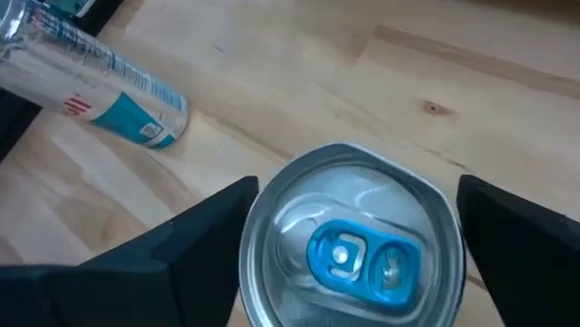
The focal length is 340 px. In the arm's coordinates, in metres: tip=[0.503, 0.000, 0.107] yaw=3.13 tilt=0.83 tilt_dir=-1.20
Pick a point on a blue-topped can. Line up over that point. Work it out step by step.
Blue-topped can: at (351, 263)
Going straight down, the gripper lands at: (418, 231)
Error right in the image ≈ 0.004 m
Error up in the image ≈ -0.021 m
Image right, in the arm's axes = (cos(yaw), sin(yaw)) = (cos(3.13), sin(3.13)) = (-1.000, 0.012)
Image up, in the arm's axes = (-sin(yaw), cos(yaw)) = (-0.012, -1.000)
Move = error right × image right + error up × image up = 0.004 × (-1.000, 0.012) + (-0.021) × (-0.012, -1.000) = (-0.004, 0.021) m
Target = tip + move = (0.503, 0.000) + (-0.004, 0.021) = (0.499, 0.021) m
Distance to move = √((-0.004)² + 0.021²) = 0.021 m
Lined up already (within 0.02 m)? 0.021 ≥ 0.02, so no
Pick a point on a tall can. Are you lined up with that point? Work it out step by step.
Tall can: at (62, 69)
Going straight down, the gripper lands at: (418, 231)
Error right in the image ≈ -0.173 m
Error up in the image ≈ 0.085 m
Image right, in the arm's axes = (cos(yaw), sin(yaw)) = (cos(3.13), sin(3.13)) = (-1.000, 0.012)
Image up, in the arm's axes = (-sin(yaw), cos(yaw)) = (-0.012, -1.000)
Move = error right × image right + error up × image up = -0.173 × (-1.000, 0.012) + 0.085 × (-0.012, -1.000) = (0.172, -0.087) m
Target = tip + move = (0.503, 0.000) + (0.172, -0.087) = (0.675, -0.087) m
Distance to move = √(0.172² + (-0.087)²) = 0.193 m
Lined up (within 0.02 m)? 0.193 ≥ 0.02, so no
